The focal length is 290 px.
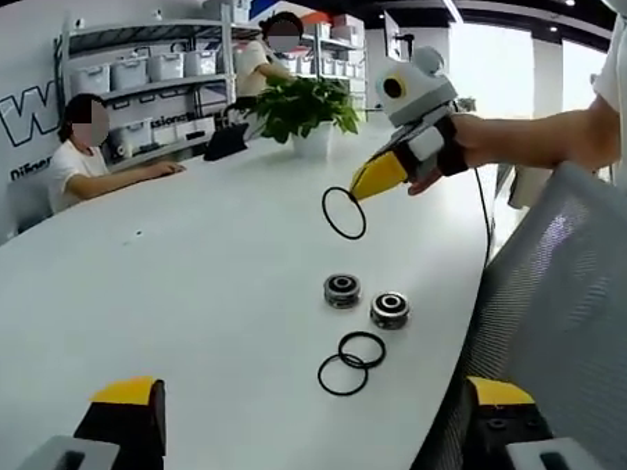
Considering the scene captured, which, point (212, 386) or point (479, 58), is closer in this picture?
point (212, 386)

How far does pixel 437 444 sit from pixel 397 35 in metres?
2.484

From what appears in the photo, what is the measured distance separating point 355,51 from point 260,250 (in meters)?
4.973

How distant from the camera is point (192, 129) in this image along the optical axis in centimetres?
246.9

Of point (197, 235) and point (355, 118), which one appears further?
point (355, 118)

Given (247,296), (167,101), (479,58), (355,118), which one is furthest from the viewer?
(479,58)

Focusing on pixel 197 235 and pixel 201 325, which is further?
pixel 197 235

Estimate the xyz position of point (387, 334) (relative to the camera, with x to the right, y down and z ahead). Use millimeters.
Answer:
(74, 100, 276)

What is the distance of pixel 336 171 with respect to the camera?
822mm

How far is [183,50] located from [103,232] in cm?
283.9

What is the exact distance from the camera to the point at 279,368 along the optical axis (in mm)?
248

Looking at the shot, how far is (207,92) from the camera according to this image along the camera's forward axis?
8.967 ft

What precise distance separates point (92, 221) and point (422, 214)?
0.822 m

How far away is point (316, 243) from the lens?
453 millimetres

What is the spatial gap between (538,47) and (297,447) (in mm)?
6223

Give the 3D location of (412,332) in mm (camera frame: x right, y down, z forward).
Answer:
(101, 99, 276)

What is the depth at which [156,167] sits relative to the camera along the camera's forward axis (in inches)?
38.38

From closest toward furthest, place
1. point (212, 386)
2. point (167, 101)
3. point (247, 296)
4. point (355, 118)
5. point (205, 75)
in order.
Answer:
point (212, 386)
point (247, 296)
point (355, 118)
point (205, 75)
point (167, 101)

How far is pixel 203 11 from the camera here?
2.236 metres

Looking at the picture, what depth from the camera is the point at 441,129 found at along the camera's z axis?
0.242m

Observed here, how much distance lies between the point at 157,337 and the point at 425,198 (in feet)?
1.832

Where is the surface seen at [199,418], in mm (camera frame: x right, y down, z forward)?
(-98, 151, 198)

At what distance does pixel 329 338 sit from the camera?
0.277 m
